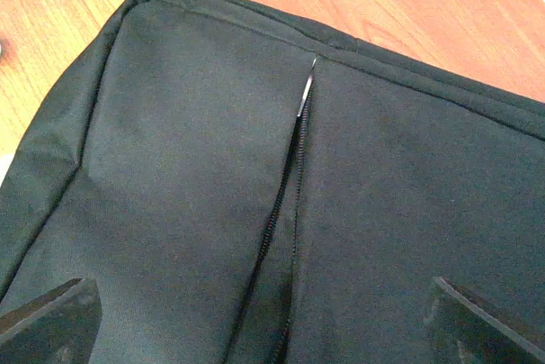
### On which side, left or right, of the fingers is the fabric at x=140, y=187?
left

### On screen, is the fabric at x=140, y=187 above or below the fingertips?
above

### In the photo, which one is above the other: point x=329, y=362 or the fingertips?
the fingertips

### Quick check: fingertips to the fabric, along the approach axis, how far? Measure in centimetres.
9

